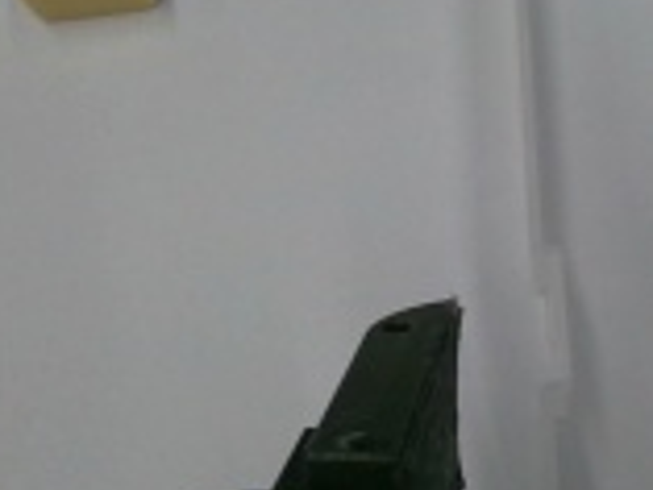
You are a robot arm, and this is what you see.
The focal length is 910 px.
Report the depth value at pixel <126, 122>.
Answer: I'd say 18.2cm.
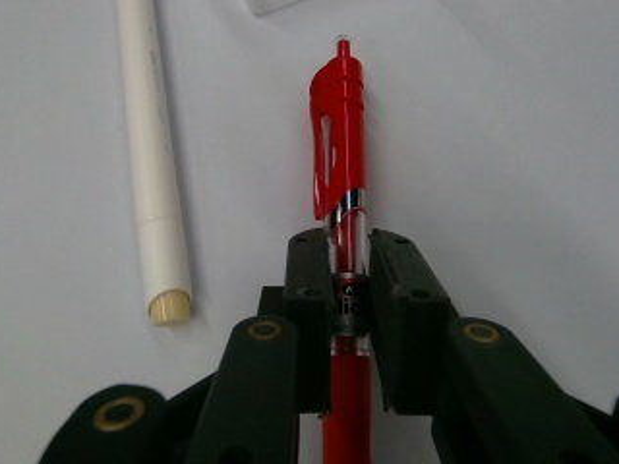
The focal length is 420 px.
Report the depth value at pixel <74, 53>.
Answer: I'd say 15.0cm.
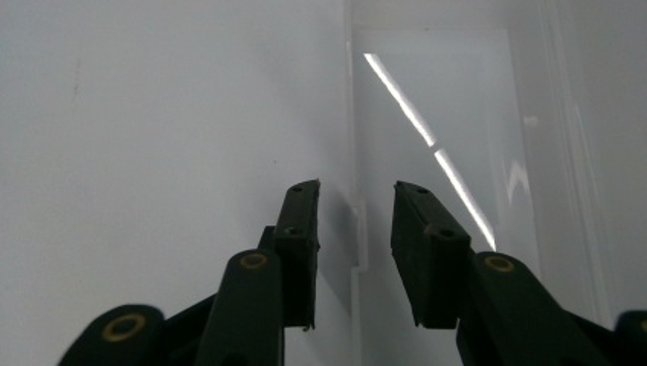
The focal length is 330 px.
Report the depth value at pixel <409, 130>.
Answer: I'd say 12.7cm.
